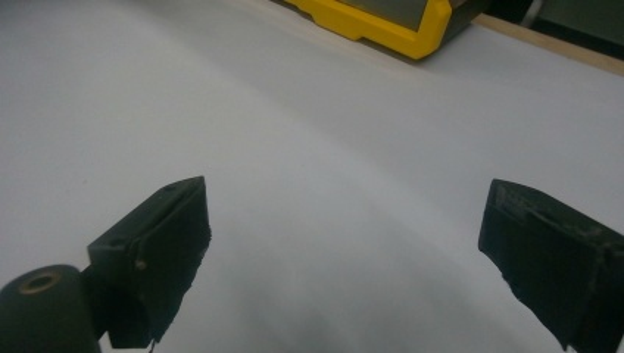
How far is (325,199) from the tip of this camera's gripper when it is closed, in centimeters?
7.5

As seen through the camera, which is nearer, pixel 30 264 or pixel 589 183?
pixel 30 264

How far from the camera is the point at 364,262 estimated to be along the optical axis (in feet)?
0.532

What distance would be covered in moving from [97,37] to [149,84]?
0.097m

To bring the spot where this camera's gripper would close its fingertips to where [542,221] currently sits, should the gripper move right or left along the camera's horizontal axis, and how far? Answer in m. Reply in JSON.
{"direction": "right", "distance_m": 0.041}

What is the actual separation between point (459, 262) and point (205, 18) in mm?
325

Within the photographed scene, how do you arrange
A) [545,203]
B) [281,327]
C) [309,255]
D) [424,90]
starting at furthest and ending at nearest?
[424,90] → [309,255] → [281,327] → [545,203]

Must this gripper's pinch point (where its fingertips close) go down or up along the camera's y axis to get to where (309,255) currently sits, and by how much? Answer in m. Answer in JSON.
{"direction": "down", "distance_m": 0.034}

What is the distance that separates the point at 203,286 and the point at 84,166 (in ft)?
0.367

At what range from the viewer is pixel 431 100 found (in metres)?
0.261

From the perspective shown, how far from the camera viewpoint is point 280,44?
0.305m

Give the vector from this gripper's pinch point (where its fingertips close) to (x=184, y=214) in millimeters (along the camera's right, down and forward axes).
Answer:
(-39, 2, -37)

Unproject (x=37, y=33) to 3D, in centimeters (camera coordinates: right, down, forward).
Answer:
(-24.9, -13.0, 28.9)

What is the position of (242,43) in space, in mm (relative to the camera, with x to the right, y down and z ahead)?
(-65, -125, 301)

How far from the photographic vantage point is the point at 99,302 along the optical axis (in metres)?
0.062

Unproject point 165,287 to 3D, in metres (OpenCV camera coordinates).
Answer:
(-0.032, 0.024, 0.070)

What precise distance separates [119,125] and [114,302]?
7.49 inches

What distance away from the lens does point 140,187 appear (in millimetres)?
184

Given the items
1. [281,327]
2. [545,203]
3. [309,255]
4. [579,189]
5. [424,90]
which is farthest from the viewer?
[424,90]

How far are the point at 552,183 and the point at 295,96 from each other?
0.189m

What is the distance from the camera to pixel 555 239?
2.60 inches

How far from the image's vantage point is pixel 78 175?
187 mm

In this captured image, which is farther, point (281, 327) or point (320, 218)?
point (320, 218)

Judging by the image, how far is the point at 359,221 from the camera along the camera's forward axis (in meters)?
0.179

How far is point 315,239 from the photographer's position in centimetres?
16.9

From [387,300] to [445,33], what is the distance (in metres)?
0.247

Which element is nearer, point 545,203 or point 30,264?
point 545,203
